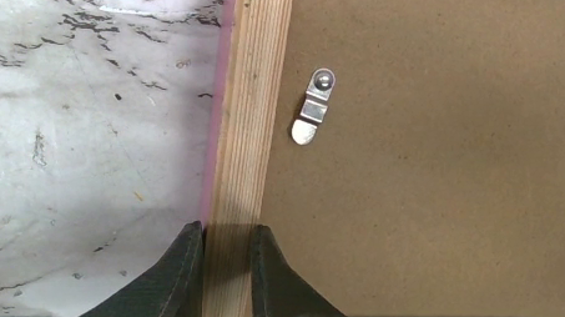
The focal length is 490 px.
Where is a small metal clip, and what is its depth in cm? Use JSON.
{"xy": [319, 86], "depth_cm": 15.0}
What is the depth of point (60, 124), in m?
0.144
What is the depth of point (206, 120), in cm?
15.4
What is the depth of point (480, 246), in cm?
18.2
